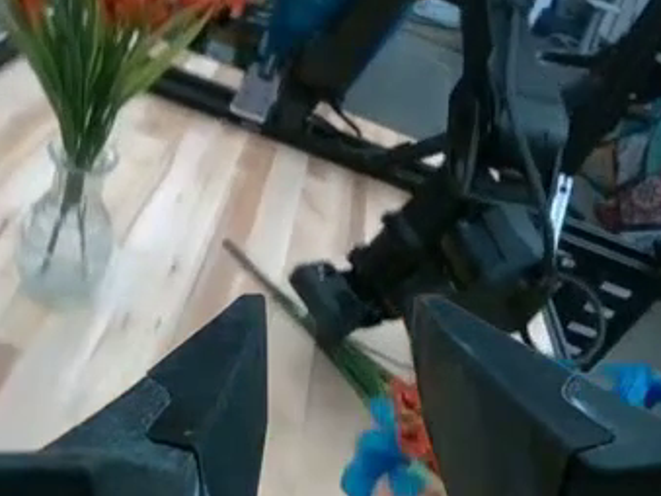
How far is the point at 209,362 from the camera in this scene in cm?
7.9

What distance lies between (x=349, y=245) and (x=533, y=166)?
333mm

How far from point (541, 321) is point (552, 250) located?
0.380 m

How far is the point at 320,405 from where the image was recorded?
1.766ft

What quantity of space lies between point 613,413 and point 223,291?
0.545 m

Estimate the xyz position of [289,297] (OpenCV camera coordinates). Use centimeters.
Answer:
(-4.2, 4.9, 62.7)

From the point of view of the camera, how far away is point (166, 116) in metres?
0.811

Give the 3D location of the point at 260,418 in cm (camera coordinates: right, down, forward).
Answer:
(-1.1, 2.5, 9.5)

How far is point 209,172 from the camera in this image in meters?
0.746

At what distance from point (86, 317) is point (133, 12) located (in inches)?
9.79

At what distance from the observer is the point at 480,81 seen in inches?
17.22

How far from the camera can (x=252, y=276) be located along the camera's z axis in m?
0.629

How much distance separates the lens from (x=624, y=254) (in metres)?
0.963

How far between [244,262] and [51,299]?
200 mm

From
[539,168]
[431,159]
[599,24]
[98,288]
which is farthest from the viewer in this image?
[599,24]

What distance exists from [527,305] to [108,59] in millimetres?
328

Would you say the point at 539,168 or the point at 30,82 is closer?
the point at 539,168

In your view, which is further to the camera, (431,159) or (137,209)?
(431,159)

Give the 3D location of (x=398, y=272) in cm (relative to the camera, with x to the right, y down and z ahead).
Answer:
(5.1, 1.8, 49.7)

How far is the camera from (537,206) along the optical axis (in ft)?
1.439

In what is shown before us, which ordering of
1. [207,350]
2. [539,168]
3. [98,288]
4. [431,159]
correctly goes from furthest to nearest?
[431,159] → [98,288] → [539,168] → [207,350]

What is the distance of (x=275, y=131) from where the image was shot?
2.853 ft

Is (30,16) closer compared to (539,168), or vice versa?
(30,16)
